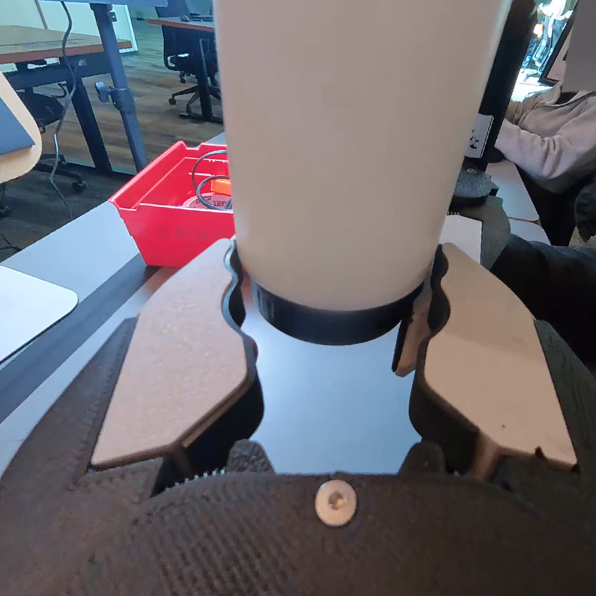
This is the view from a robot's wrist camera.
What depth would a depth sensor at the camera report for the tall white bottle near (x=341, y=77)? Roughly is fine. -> It's 0.06 m away.
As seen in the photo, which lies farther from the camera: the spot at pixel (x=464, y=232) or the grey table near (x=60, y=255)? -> The grey table near (x=60, y=255) is the farther one.
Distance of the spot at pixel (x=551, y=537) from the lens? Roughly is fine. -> Close to 0.05 m.
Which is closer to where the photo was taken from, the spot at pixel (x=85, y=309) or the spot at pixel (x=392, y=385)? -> The spot at pixel (x=392, y=385), I think.
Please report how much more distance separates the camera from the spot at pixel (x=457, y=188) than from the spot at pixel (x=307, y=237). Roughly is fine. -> 0.08 m farther.
